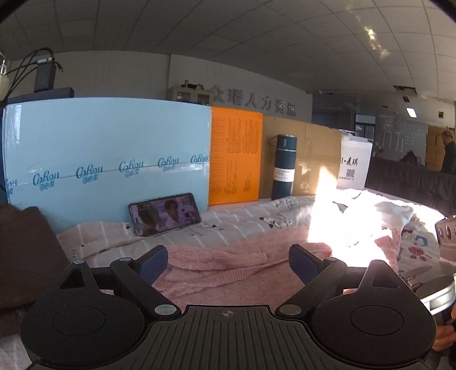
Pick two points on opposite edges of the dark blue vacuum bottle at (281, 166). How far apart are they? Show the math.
Actual size ≈ 6.0 cm
Edges: (274, 166), (294, 168)
Size in the image = √((294 − 274)² + (168 − 166)²) = 20 px
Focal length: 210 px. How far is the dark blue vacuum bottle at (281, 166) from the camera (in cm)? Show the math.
Depth = focal length × actual size / size in the image = 210 × 6.0 / 20 = 63.0 cm
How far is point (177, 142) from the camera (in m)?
0.431
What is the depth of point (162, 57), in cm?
324.7
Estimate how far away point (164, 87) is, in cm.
345.4
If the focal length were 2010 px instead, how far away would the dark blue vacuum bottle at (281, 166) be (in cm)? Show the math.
Depth = focal length × actual size / size in the image = 2010 × 6.0 / 20 = 603.0 cm
